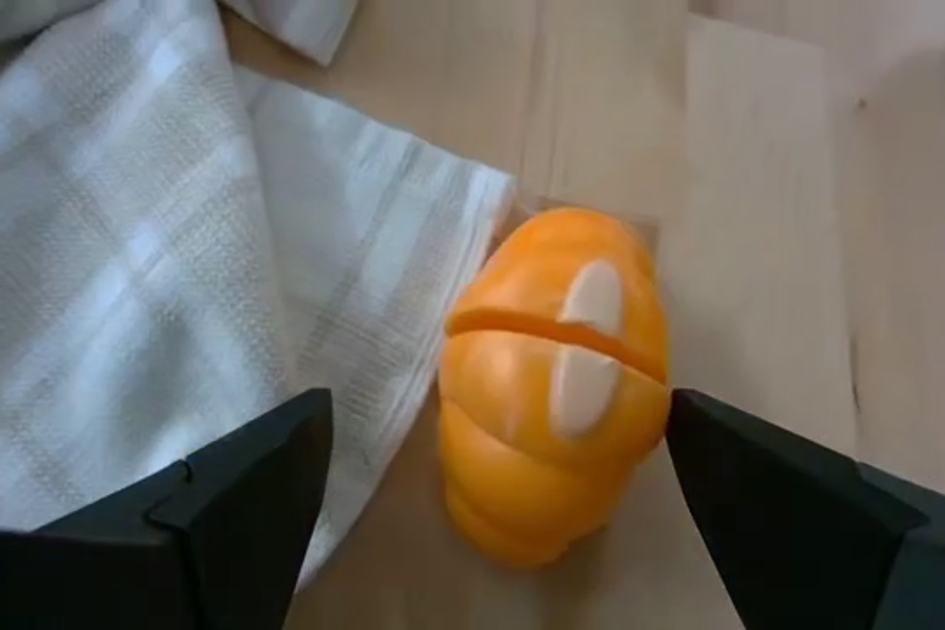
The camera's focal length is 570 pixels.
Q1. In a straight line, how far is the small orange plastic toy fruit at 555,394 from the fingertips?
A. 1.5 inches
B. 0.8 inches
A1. B. 0.8 inches

